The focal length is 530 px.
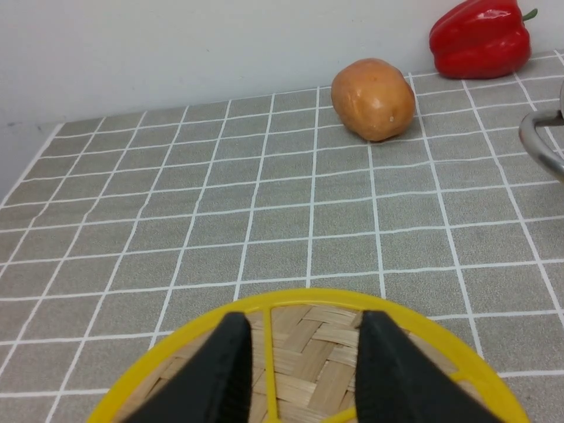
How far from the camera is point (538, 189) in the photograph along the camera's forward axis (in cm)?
36.9

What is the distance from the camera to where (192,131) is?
1.777 feet

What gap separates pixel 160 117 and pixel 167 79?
0.04 m

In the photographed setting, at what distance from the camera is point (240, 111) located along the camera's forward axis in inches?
21.96

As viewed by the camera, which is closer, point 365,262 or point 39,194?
point 365,262

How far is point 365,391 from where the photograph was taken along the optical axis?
104 mm

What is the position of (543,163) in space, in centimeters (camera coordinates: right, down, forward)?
(13.5, -2.5, 27.2)

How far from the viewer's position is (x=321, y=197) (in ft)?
1.35

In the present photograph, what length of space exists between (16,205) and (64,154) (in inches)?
3.31

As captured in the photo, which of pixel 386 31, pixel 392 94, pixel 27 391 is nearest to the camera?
pixel 27 391

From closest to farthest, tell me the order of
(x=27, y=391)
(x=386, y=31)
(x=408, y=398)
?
(x=408, y=398) < (x=27, y=391) < (x=386, y=31)

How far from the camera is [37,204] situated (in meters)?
0.48

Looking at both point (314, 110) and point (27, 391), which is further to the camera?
point (314, 110)

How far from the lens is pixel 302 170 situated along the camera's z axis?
1.467 feet

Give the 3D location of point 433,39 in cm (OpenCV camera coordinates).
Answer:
(14.8, -16.7, 51.7)

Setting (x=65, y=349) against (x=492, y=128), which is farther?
(x=492, y=128)

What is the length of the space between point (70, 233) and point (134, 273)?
3.56 inches

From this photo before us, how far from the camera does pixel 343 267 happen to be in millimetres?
345

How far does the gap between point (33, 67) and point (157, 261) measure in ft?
1.07

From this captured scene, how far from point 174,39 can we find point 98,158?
14.6cm

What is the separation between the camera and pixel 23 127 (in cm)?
63.0

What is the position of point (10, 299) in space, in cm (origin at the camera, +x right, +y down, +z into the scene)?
(-19.2, 6.2, 38.1)

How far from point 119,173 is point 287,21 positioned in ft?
0.74
